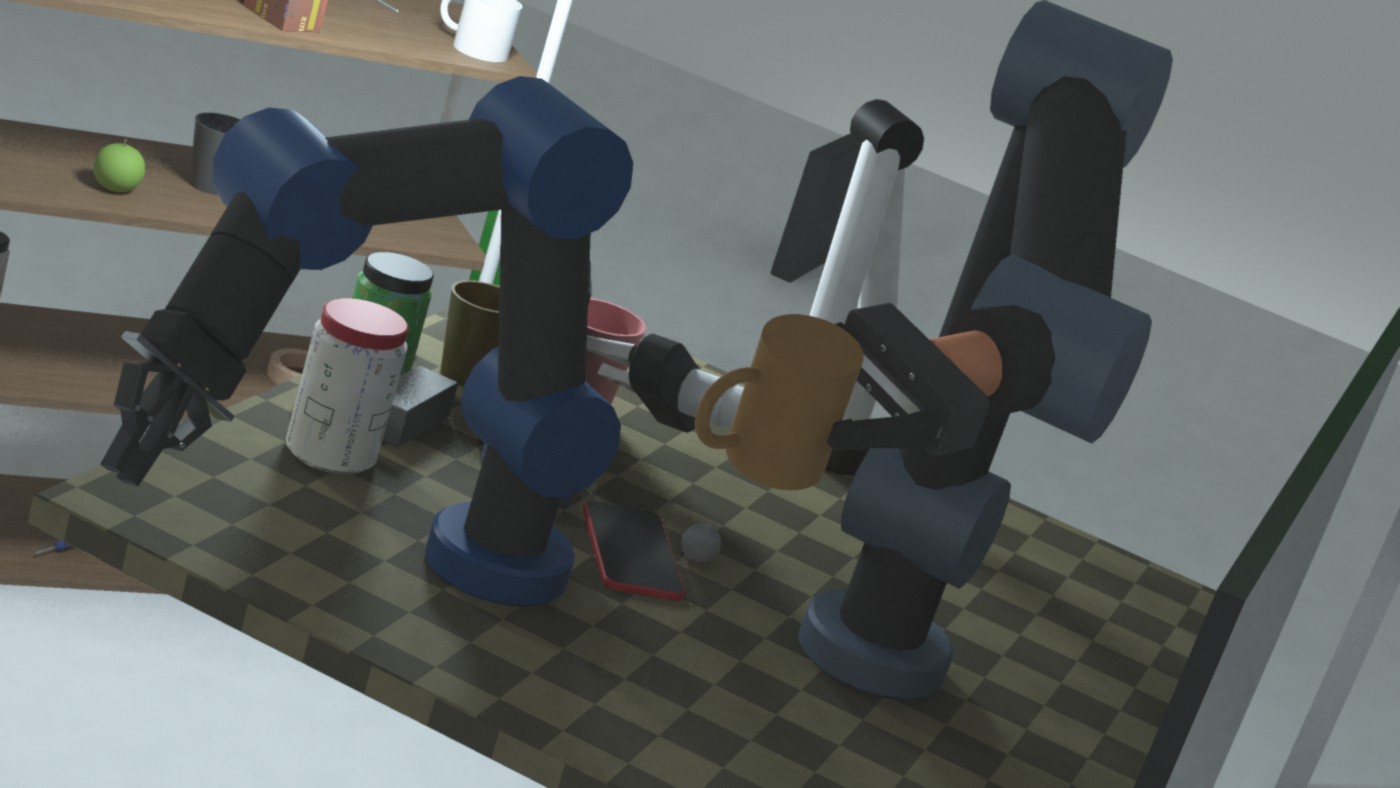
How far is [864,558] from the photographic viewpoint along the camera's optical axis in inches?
86.25

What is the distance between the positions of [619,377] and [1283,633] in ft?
8.450

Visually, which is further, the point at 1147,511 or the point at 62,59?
the point at 62,59

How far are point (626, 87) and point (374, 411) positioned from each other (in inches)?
181.33

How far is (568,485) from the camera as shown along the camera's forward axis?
211.3cm

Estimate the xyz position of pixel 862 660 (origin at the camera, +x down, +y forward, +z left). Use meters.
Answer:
(0.229, 2.168, -0.140)

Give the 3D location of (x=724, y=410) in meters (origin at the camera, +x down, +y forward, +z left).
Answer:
(0.015, 2.363, -0.023)

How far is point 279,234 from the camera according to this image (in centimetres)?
196.4

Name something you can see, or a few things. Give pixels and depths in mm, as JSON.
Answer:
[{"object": "cup", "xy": [469, 328], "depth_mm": 2498}, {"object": "jar", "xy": [347, 386], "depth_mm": 2225}]

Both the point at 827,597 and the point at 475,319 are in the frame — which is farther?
the point at 475,319

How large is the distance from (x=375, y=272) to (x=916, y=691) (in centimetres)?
67.1

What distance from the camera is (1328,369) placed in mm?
6316

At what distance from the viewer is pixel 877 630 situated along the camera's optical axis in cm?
218.8

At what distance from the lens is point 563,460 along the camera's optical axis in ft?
6.877

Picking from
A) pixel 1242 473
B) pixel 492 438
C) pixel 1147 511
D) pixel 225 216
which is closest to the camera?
pixel 225 216

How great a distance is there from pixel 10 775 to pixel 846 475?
119.9 cm

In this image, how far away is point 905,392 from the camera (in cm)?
176.0

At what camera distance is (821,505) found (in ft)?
8.267
